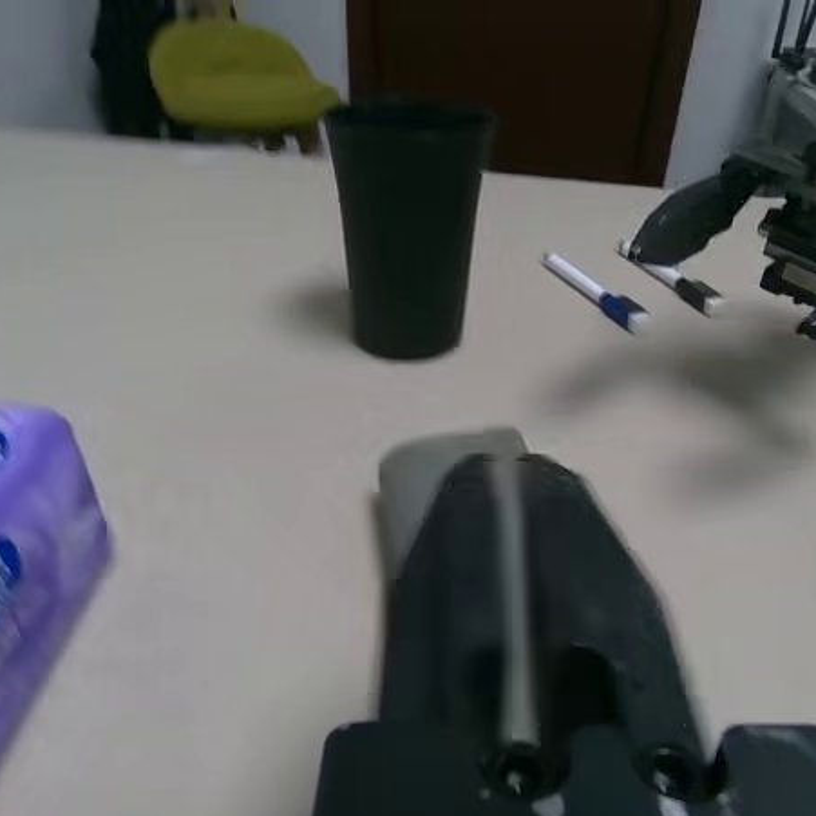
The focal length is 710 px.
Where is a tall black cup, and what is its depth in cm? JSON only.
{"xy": [408, 158], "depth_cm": 30.5}
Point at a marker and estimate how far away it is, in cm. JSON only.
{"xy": [617, 308], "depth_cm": 42.2}
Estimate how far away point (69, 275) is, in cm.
45.0
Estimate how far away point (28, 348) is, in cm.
37.3
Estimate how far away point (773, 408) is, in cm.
34.9
